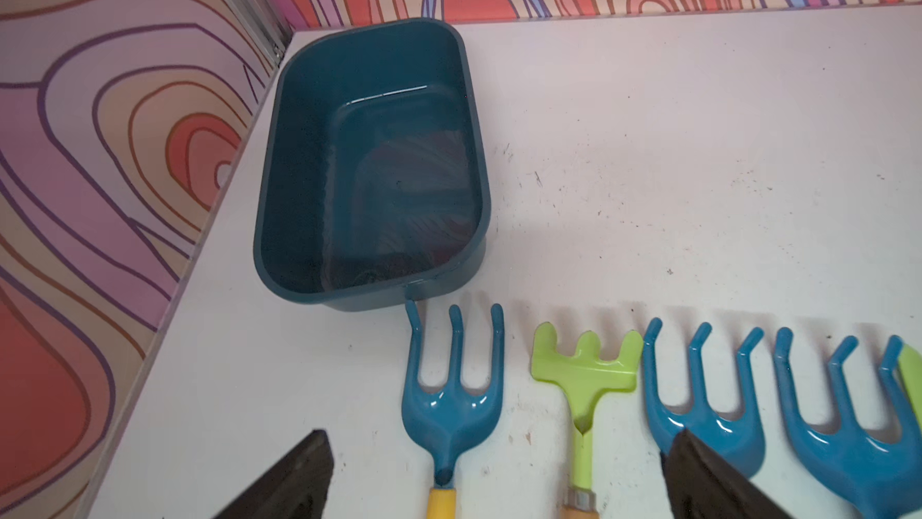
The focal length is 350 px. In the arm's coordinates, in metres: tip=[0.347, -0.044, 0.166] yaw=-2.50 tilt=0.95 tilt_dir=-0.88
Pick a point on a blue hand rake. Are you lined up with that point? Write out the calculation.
Blue hand rake: at (451, 416)
Spot straight below the gripper: (515, 450)
Gap right in the image ≈ -0.043 m
Gap up in the image ≈ 0.020 m
Image right, in the arm's axes = (cos(yaw), sin(yaw)) = (cos(-2.50), sin(-2.50)) = (-0.801, -0.598)
Image up, in the arm's axes = (-sin(yaw), cos(yaw)) = (0.598, -0.801)
Move = gap right · image right + gap up · image up = -0.043 · (-0.801, -0.598) + 0.020 · (0.598, -0.801) = (0.046, 0.010) m
Goal = tip + move = (0.347, -0.044) + (0.046, 0.010) = (0.393, -0.034) m
Distance to move = √(0.046² + 0.010²) = 0.047 m
Lined up (within 0.02 m)? 0.047 ≥ 0.02, so no
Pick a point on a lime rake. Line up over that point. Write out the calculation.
Lime rake: at (587, 375)
Spot straight below the gripper: (515, 450)
Gap right in the image ≈ 0.052 m
Gap up in the image ≈ 0.043 m
Image right, in the arm's axes = (cos(yaw), sin(yaw)) = (cos(-2.50), sin(-2.50)) = (-0.801, -0.598)
Image up, in the arm's axes = (-sin(yaw), cos(yaw)) = (0.598, -0.801)
Move = gap right · image right + gap up · image up = 0.052 · (-0.801, -0.598) + 0.043 · (0.598, -0.801) = (-0.016, -0.066) m
Goal = tip + move = (0.347, -0.044) + (-0.016, -0.066) = (0.331, -0.110) m
Distance to move = √((-0.016)² + (-0.066)²) = 0.068 m
Lined up before the move (within 0.02 m)? 0.068 ≥ 0.02, so no
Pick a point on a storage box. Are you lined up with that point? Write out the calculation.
Storage box: at (299, 165)
Spot straight below the gripper: (515, 450)
Gap right in the image ≈ -0.181 m
Gap up in the image ≈ 0.207 m
Image right, in the arm's axes = (cos(yaw), sin(yaw)) = (cos(-2.50), sin(-2.50)) = (-0.801, -0.598)
Image up, in the arm's axes = (-sin(yaw), cos(yaw)) = (0.598, -0.801)
Move = gap right · image right + gap up · image up = -0.181 · (-0.801, -0.598) + 0.207 · (0.598, -0.801) = (0.269, -0.058) m
Goal = tip + move = (0.347, -0.044) + (0.269, -0.058) = (0.616, -0.102) m
Distance to move = √(0.269² + (-0.058)²) = 0.275 m
Lined up (within 0.02 m)? 0.275 ≥ 0.02, so no
